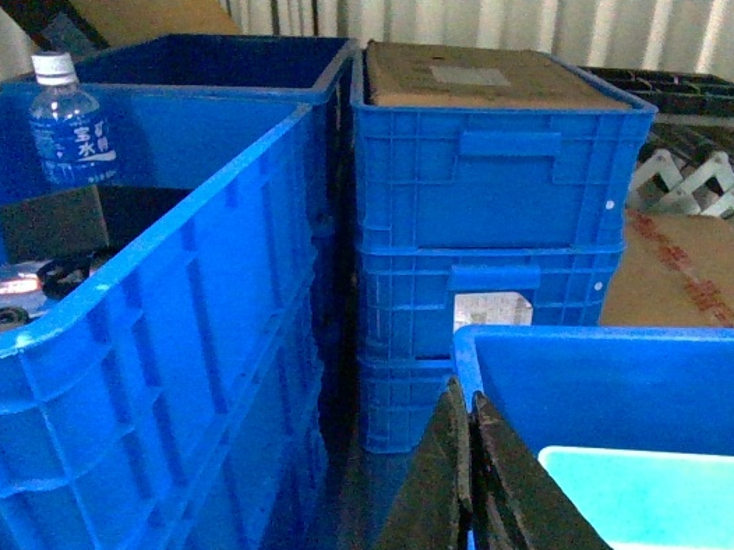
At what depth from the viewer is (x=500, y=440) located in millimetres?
81

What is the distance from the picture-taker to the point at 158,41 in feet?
2.890

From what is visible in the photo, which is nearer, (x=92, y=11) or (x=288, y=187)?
(x=288, y=187)

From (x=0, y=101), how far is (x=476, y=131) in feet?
1.543

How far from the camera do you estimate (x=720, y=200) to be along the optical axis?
106.4 cm

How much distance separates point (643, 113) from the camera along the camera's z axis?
564mm

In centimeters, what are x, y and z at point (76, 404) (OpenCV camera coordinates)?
(-11.9, 5.3, 24.1)

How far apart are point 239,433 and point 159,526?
4.94 inches

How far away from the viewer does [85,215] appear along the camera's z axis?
422mm

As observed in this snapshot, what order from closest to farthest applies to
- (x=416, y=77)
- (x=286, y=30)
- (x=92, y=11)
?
(x=416, y=77)
(x=92, y=11)
(x=286, y=30)

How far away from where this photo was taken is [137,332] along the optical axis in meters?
0.280

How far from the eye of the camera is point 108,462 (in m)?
0.268

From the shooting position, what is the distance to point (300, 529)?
2.121 feet

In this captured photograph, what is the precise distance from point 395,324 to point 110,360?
1.442 ft

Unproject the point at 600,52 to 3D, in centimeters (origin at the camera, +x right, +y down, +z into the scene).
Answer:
(64.3, -61.4, 152.0)

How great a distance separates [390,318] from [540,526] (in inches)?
23.78

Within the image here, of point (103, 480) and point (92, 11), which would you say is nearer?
point (103, 480)

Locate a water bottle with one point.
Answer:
(67, 122)
